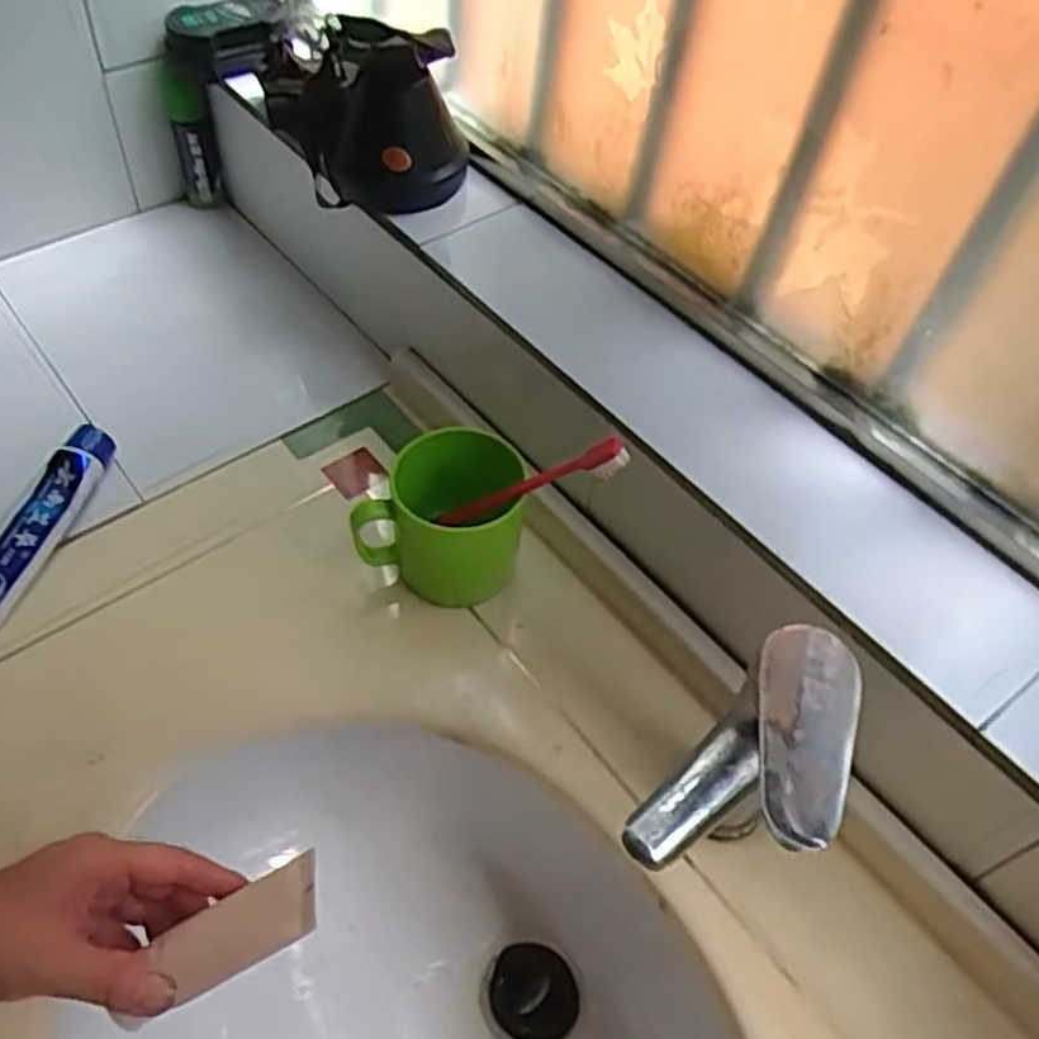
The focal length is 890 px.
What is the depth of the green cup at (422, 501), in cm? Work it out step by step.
Edges: (349, 513), (523, 512)
Physical size: about 11.7 cm
Size in the image = sqrt((523 - 349)^2 + (513 - 512)^2) = 174 px
Distance = focal length * physical size / size in the image = 890 * 11.7 / 174 = 59.8 cm
